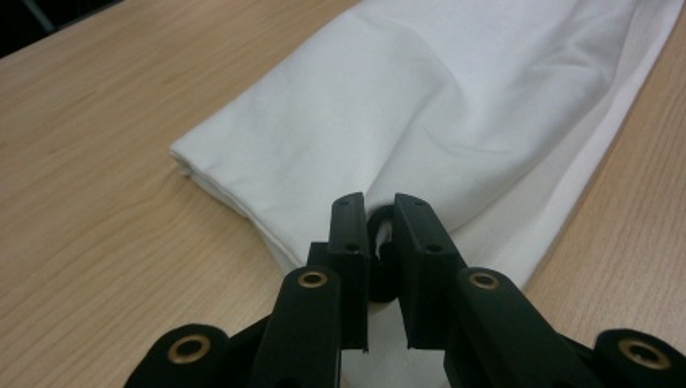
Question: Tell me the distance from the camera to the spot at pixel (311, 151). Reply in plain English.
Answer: Maybe 18.3 centimeters.

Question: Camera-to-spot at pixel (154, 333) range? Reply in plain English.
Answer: 13.9 centimeters, roughly.

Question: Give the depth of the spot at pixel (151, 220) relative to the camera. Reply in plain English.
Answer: I'd estimate 18.0 centimeters.

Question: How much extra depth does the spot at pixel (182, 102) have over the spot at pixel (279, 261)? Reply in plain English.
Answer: Roughly 10.5 centimeters farther from the camera.

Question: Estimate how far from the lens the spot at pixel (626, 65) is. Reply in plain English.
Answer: It's 19.3 centimeters away.

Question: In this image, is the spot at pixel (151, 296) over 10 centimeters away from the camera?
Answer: yes

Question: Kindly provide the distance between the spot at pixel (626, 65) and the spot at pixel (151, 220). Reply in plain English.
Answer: Approximately 27.0 centimeters.

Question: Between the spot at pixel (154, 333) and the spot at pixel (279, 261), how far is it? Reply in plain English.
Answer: approx 5.6 centimeters

